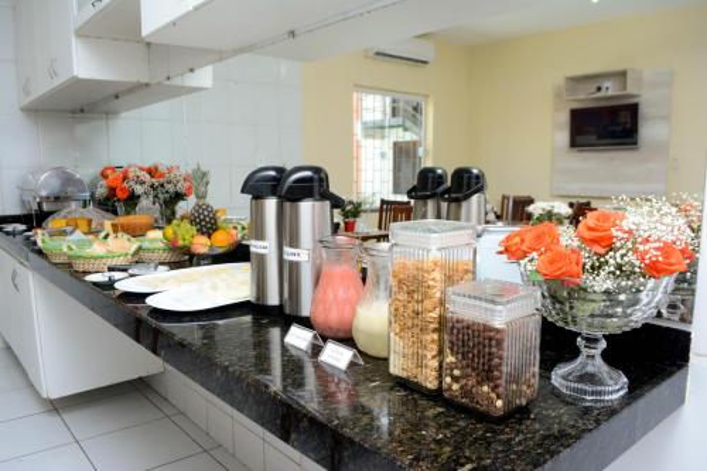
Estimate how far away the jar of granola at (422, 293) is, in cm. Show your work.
Opposite edges: (432, 219), (432, 390)
Real size ≈ 23.3 cm
Size in pixels = 390 - 219 = 171 px
Focal length ≈ 530 px
Distance = focal length × real size / size in pixels = 530 × 23.3 / 171 = 72.2 cm
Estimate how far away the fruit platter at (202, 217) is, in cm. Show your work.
Opposite edges: (208, 171), (173, 248)
Real size ≈ 27.8 cm
Size in pixels = √((208 - 173)² + (248 - 171)²) = 85 px
Distance = focal length × real size / size in pixels = 530 × 27.8 / 85 = 173.3 cm
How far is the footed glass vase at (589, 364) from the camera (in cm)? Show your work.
Opposite edges: (523, 279), (674, 279)
Real size ≈ 20.9 cm
Size in pixels = 674 - 523 = 151 px
Distance = focal length × real size / size in pixels = 530 × 20.9 / 151 = 73.4 cm
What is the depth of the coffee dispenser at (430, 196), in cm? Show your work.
Opposite edges: (427, 166), (427, 219)
Real size ≈ 13.7 cm
Size in pixels = 219 - 166 = 53 px
Distance = focal length × real size / size in pixels = 530 × 13.7 / 53 = 137.0 cm
